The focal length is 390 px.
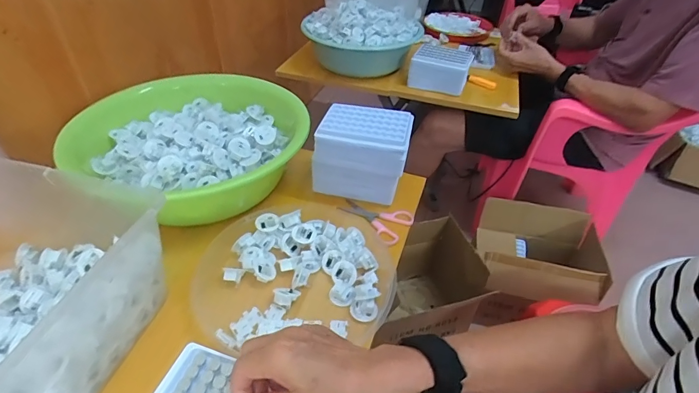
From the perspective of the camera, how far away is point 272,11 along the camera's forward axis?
1228 millimetres

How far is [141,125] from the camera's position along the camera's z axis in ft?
2.090

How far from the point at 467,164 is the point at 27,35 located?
128.7 centimetres

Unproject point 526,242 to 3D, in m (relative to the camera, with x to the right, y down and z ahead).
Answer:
(0.477, 0.124, 1.050)

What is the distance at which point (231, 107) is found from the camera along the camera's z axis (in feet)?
2.306

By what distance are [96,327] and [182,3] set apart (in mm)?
879

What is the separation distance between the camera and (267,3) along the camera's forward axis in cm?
119.7

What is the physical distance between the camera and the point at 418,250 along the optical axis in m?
1.023

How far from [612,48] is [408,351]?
100.0 centimetres

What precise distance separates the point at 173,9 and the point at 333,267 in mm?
838

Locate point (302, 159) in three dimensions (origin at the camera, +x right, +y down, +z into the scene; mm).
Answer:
(-81, -65, 677)

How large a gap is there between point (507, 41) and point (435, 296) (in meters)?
0.670

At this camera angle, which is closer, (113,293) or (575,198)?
(113,293)

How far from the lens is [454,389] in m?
0.294

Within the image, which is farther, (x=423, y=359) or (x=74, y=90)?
(x=74, y=90)

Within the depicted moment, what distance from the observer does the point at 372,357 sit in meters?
0.293

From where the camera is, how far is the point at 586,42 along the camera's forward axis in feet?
3.895

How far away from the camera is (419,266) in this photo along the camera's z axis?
3.431 feet

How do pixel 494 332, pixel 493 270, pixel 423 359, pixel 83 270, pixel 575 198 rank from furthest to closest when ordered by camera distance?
pixel 575 198
pixel 493 270
pixel 83 270
pixel 494 332
pixel 423 359

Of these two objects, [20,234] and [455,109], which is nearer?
[20,234]

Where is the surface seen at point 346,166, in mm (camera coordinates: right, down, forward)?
(-4, -43, 555)

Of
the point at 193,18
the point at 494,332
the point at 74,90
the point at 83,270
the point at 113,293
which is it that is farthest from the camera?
the point at 193,18

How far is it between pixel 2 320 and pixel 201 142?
0.298m
